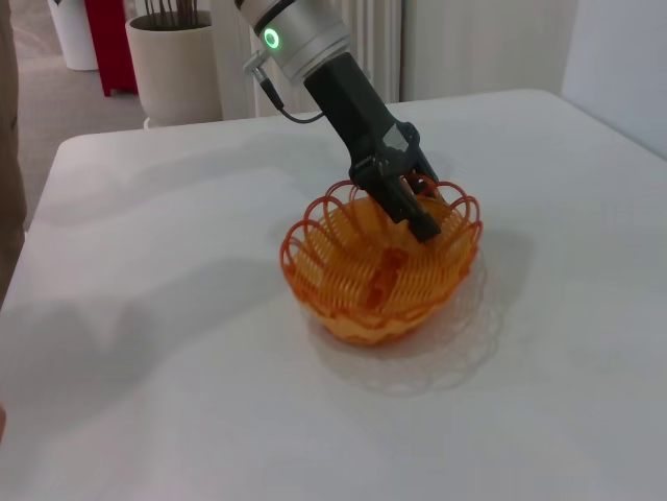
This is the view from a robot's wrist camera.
Work out how far the spot at (25, 103) is from the camera's viewpoint. I need it in inches.
Answer:
Roughly 90.7 inches
Does the gap between the lens and the spot at (307, 146) exceed 14 inches?
Answer:
Yep
Along the viewing direction, how far away is the spot at (569, 434)? I need it in inches.
Answer:
Roughly 13.0 inches
What's the distance to the spot at (597, 54) from the camera position? I need it in inches.
Answer:
Roughly 27.8 inches
